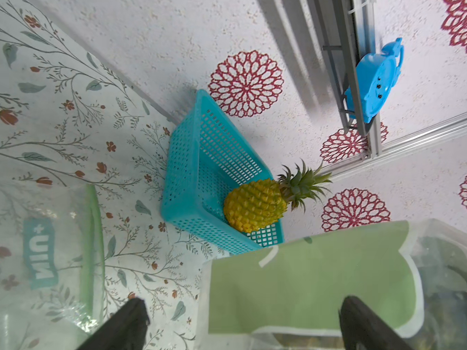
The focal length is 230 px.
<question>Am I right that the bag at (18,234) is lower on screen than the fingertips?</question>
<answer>No.</answer>
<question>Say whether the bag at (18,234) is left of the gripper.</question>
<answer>yes</answer>
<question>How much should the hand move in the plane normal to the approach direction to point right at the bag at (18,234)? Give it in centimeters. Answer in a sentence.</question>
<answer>The gripper should go 22.3 cm to the left and 6.1 cm down.</answer>
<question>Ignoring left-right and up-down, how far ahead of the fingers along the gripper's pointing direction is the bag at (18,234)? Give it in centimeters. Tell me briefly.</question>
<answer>About 11.6 cm along the axis.</answer>
